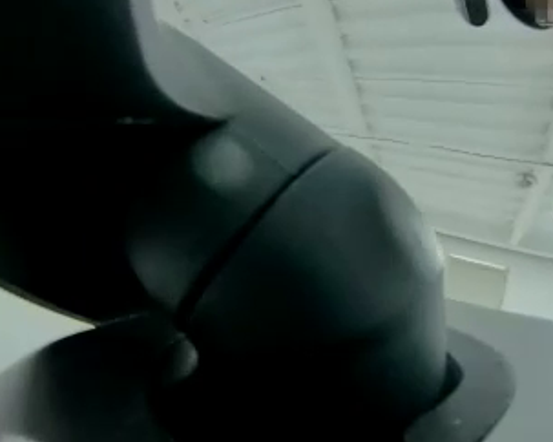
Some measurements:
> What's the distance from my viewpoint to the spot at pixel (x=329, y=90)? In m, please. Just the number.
2.37
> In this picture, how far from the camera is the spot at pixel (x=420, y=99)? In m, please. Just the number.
1.87
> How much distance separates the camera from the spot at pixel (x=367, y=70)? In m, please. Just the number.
1.93
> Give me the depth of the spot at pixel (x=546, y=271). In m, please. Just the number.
2.37
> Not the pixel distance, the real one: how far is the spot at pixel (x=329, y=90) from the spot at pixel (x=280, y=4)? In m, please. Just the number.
0.92
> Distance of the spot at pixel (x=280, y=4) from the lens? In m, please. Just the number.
1.81
